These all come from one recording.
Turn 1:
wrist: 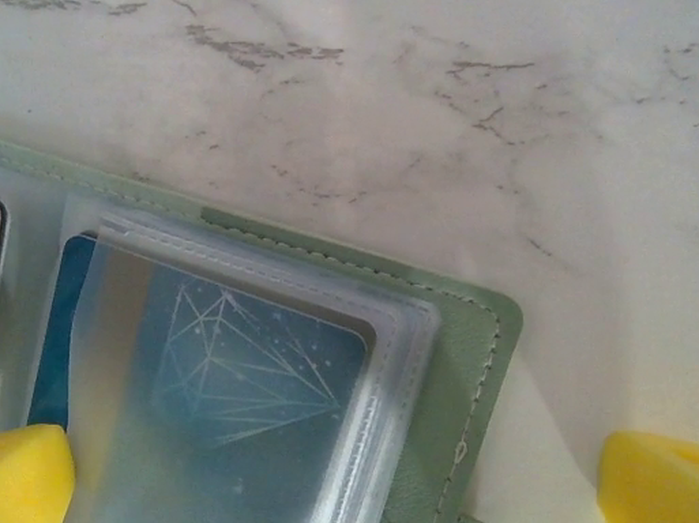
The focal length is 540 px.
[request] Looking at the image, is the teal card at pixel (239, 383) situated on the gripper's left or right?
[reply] left
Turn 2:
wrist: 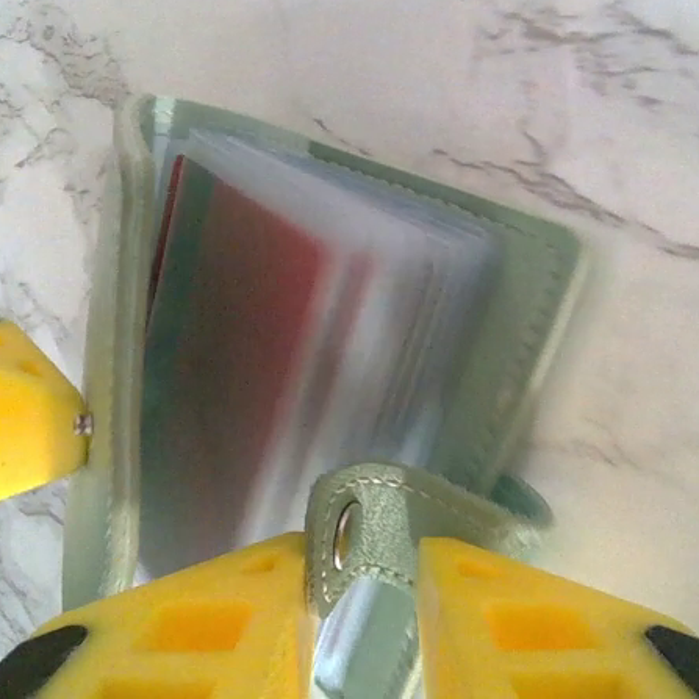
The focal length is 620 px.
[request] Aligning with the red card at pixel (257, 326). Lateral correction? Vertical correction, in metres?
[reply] left by 0.020, up by 0.026
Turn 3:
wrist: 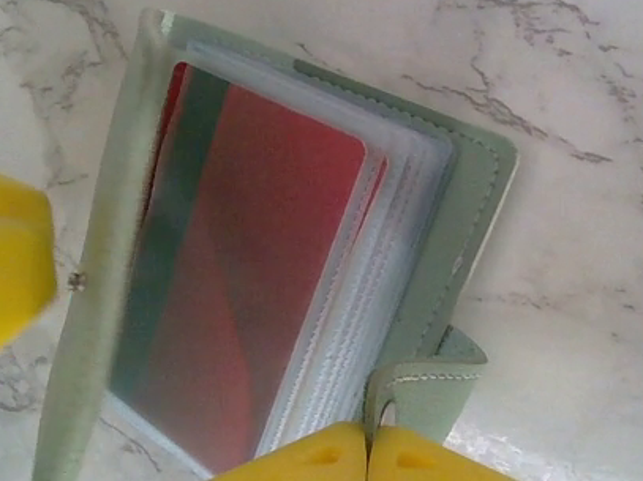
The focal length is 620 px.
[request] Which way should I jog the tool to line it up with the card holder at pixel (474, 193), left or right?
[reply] right
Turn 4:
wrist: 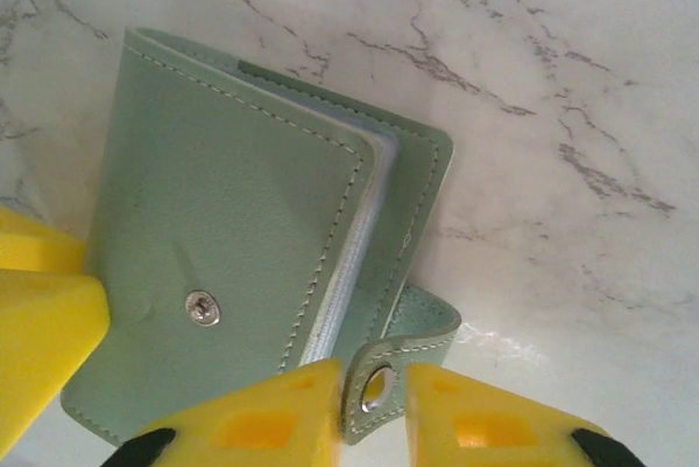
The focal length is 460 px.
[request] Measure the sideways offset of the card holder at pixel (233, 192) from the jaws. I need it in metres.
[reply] left by 0.029
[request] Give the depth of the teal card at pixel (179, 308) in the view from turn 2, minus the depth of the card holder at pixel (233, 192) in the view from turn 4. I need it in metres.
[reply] 0.033
